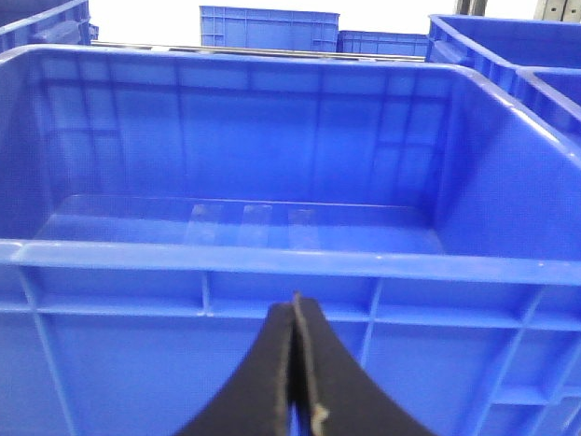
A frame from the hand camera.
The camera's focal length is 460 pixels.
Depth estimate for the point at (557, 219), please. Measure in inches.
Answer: It's roughly 10.9 in from the lens.
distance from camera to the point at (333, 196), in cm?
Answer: I'd estimate 49.1 cm.
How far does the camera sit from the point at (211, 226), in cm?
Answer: Approximately 45.4 cm.
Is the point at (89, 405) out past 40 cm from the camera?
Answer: no
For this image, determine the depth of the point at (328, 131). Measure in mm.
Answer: 452 mm from the camera.
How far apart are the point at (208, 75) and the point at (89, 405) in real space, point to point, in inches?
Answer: Around 11.9 in, point to point.
